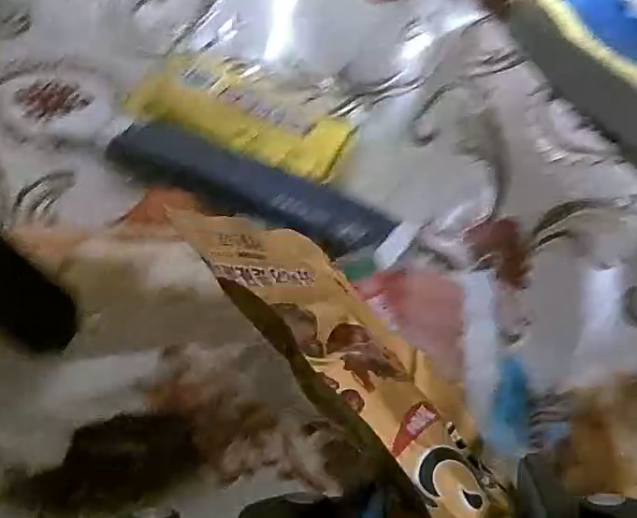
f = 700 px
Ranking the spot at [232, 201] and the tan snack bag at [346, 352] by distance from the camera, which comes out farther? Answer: The spot at [232, 201]
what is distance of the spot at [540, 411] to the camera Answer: 25.3 cm
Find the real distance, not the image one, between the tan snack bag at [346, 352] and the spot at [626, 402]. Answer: 18.7 cm
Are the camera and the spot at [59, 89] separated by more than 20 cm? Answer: Yep
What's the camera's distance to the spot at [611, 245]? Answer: 26.4 cm
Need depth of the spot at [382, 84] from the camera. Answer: 35.8 cm
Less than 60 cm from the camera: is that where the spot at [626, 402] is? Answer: Yep
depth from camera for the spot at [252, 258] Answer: 13.4 cm
